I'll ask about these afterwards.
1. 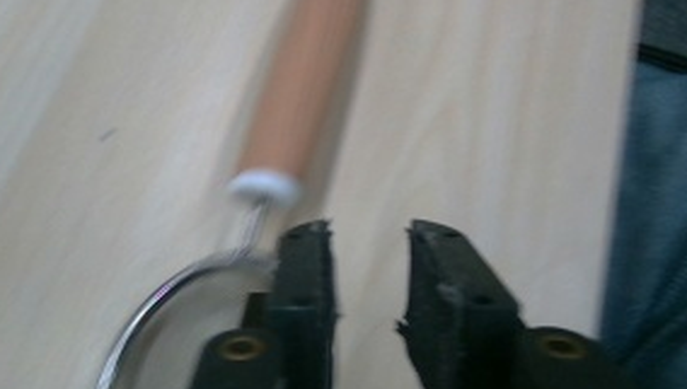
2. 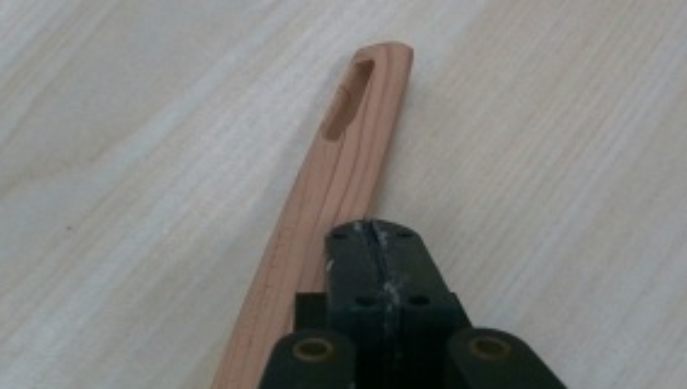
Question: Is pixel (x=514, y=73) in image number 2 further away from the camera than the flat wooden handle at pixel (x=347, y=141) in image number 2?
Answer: yes

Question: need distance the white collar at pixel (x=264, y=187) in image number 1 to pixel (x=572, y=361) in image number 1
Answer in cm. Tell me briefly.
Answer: About 15.1 cm apart.

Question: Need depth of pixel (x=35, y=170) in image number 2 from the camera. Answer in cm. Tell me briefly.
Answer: Looks like 13.0 cm.

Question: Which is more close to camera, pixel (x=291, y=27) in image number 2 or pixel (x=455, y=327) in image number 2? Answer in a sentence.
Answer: It looks like pixel (x=455, y=327) in image number 2 is nearer.

